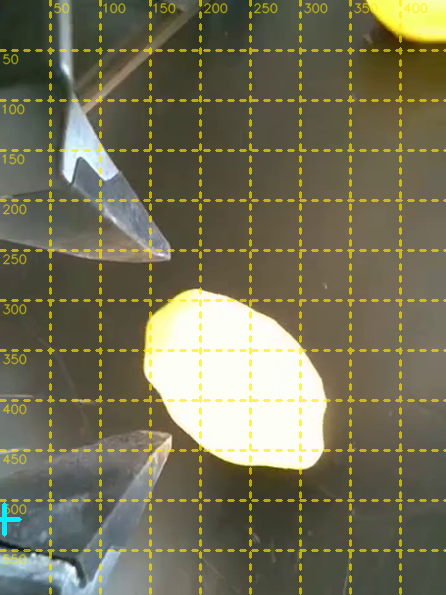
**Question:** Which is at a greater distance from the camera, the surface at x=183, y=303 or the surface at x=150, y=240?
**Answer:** the surface at x=183, y=303

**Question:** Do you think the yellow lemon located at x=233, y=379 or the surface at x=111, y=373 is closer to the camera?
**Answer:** the yellow lemon located at x=233, y=379

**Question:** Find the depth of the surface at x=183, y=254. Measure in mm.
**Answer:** 193 mm

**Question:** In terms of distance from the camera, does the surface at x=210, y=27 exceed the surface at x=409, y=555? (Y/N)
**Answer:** Y

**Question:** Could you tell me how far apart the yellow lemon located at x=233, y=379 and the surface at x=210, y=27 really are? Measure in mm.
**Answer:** 227 mm

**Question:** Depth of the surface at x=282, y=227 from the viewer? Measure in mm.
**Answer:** 185 mm

